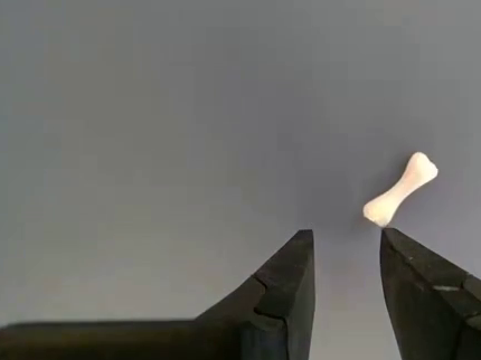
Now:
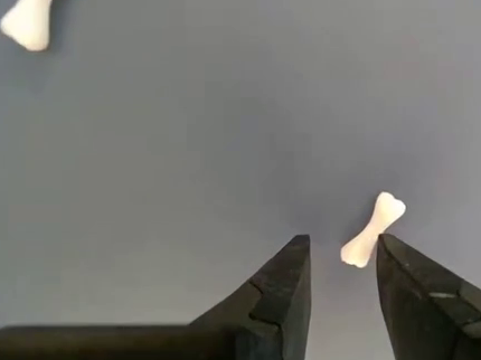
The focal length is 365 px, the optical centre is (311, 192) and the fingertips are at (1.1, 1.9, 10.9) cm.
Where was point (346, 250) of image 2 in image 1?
[369, 208]
